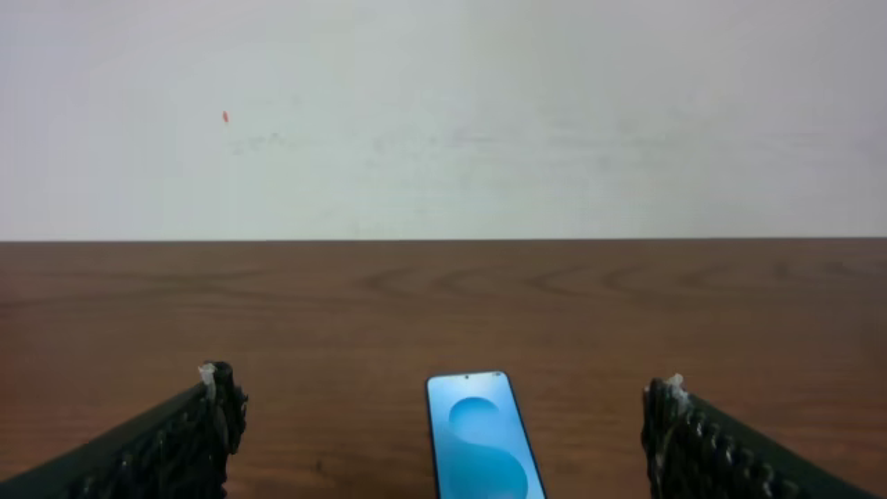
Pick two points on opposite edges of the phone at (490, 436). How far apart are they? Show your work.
Real size ≈ 7.3 cm
Edge pixels: (433, 443), (525, 433)
Apparent size = √((525 − 433)² + (443 − 433)²) = 93 px
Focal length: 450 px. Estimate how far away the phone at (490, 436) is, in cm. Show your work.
Distance from the camera = focal length × real size ÷ apparent size = 450 × 7.3 ÷ 93 = 35.3 cm
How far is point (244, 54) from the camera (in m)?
0.49
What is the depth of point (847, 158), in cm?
61.2
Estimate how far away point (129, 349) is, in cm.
42.6
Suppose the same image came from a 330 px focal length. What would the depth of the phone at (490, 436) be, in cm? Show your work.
Distance from the camera = focal length × real size ÷ apparent size = 330 × 7.3 ÷ 93 = 25.9 cm
